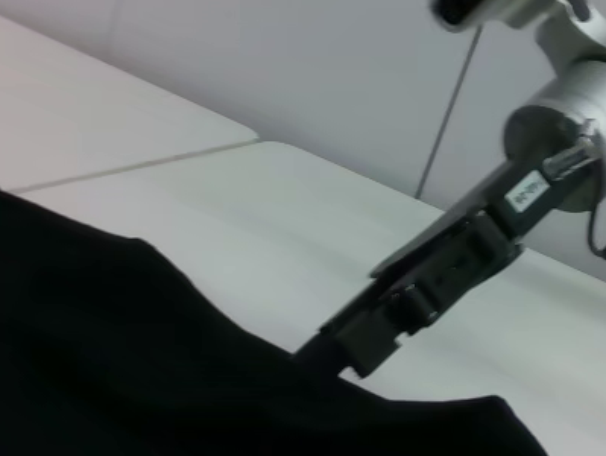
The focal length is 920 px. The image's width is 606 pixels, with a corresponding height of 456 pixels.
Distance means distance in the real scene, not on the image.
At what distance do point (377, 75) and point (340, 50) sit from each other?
0.044 meters

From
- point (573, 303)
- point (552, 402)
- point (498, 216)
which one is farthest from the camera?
point (573, 303)

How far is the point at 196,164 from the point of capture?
775mm

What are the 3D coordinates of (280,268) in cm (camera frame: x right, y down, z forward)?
(-1.5, 2.7, 62.8)

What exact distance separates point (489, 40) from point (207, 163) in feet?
0.947

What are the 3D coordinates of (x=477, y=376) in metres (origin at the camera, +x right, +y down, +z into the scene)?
(0.108, 0.092, 0.569)

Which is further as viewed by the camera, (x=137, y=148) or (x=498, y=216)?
(x=137, y=148)

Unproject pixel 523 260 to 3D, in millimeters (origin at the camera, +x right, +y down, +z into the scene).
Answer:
(200, 30, 832)

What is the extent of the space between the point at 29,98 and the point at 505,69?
42.2 cm

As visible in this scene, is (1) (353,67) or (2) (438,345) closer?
(2) (438,345)

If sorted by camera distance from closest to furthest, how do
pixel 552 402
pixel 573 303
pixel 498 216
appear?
1. pixel 498 216
2. pixel 552 402
3. pixel 573 303

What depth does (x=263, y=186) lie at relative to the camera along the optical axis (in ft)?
2.561

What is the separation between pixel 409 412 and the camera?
0.441 m

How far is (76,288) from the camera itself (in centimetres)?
48.6

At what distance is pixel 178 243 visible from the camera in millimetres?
613

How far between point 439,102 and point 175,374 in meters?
0.516

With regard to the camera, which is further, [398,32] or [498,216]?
[398,32]

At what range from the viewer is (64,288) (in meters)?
0.485

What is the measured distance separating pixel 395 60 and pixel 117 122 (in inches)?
10.66

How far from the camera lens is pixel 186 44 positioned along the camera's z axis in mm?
975

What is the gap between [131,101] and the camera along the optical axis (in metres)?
0.889

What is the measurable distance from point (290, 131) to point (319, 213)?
209 mm

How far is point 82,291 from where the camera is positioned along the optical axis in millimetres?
484
